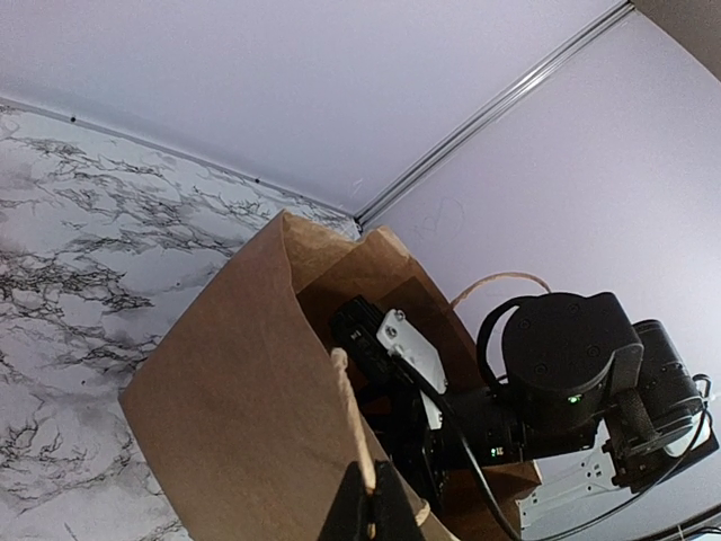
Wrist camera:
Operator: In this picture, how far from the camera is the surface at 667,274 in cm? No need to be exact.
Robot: 58 cm
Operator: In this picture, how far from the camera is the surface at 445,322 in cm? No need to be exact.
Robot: 30 cm
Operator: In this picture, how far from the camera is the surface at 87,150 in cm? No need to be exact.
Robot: 46 cm
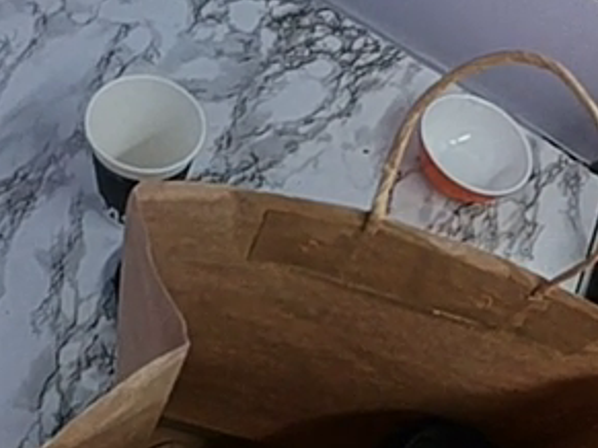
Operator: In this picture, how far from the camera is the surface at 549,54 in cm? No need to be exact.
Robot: 74 cm
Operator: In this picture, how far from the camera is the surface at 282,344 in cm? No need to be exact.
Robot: 34 cm
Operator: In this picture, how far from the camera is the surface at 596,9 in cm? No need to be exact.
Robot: 67 cm
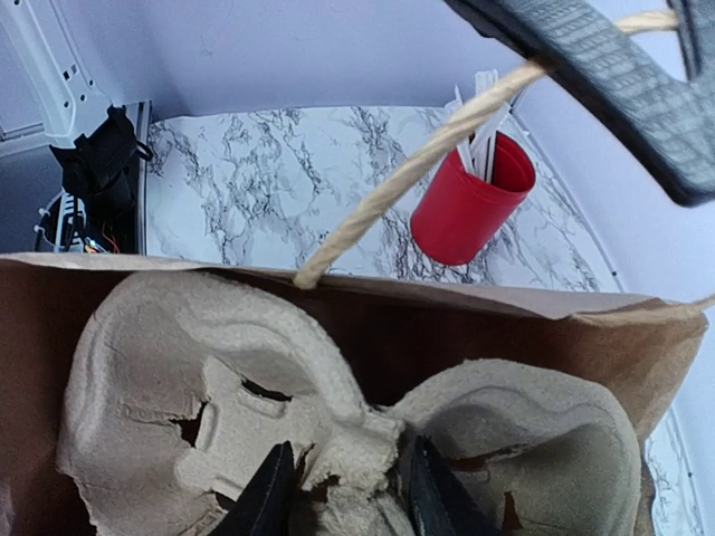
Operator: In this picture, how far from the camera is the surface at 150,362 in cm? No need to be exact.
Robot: 11 cm
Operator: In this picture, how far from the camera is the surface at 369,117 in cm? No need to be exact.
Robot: 62 cm
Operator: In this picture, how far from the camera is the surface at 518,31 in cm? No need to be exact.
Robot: 5 cm
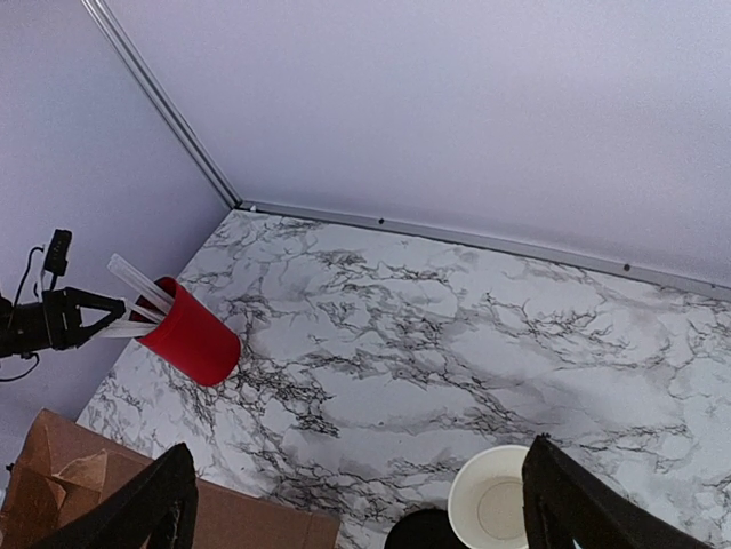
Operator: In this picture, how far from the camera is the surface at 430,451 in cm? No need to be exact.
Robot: 40 cm
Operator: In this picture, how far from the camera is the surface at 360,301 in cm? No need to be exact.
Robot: 58 cm
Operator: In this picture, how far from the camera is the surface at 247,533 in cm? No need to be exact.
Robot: 25 cm
